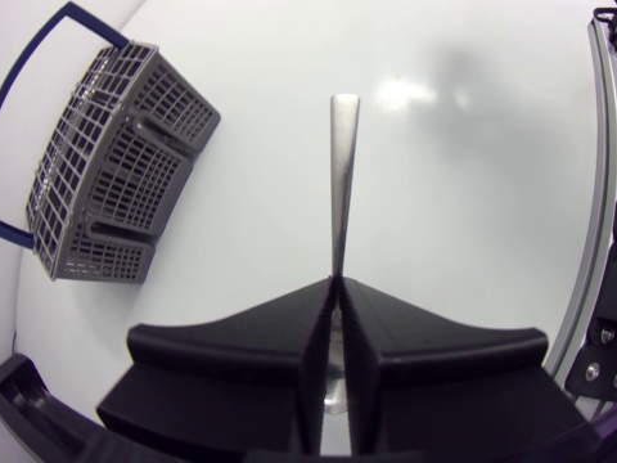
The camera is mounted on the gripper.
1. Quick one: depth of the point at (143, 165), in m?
About 0.234 m.
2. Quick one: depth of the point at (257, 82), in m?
About 0.286 m.
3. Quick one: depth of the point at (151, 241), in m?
About 0.286 m.
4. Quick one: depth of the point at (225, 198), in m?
About 0.271 m.
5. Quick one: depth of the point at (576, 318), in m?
About 0.149 m.
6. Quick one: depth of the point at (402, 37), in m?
About 0.246 m.
